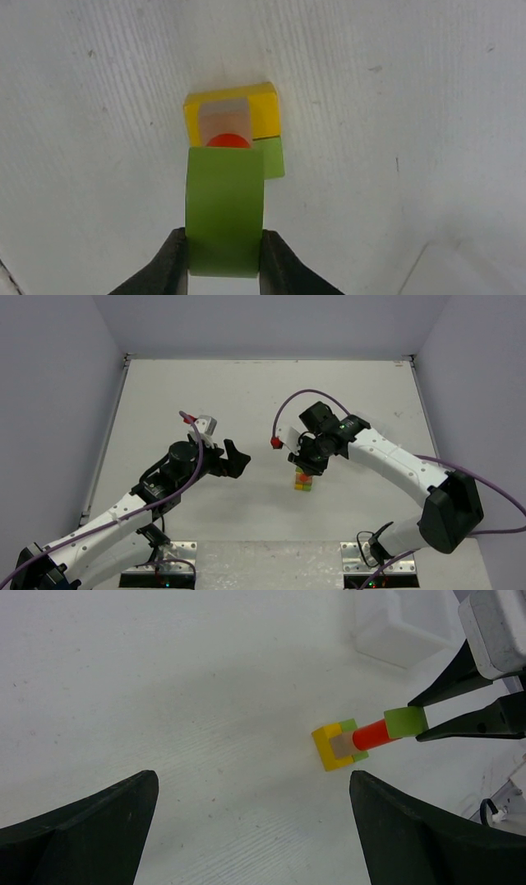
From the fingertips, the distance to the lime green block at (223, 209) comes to 0.020 meters.
